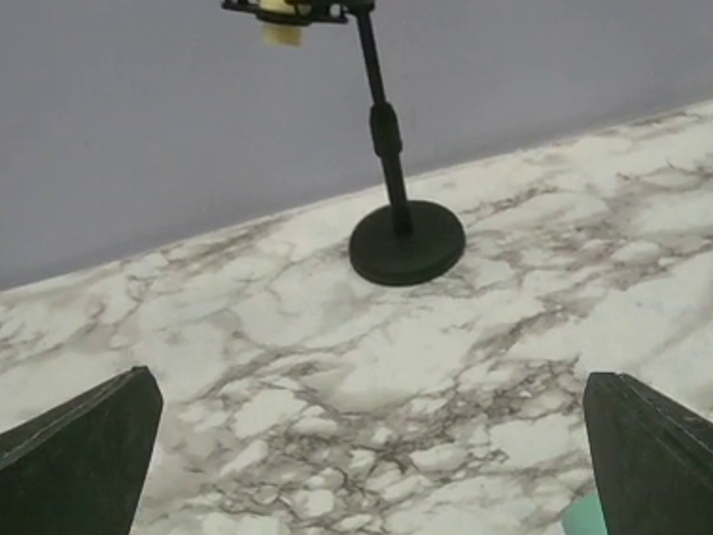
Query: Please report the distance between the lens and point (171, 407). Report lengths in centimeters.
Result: 60.9 cm or so.
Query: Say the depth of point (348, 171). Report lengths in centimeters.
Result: Roughly 77.5 cm from the viewpoint.
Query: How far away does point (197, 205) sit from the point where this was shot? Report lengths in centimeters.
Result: Somewhere near 76.5 cm.
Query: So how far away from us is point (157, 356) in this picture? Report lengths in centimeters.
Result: That's 65.6 cm.
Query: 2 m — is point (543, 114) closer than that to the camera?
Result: Yes
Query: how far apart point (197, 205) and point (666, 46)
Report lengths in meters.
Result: I'd say 0.510 m.
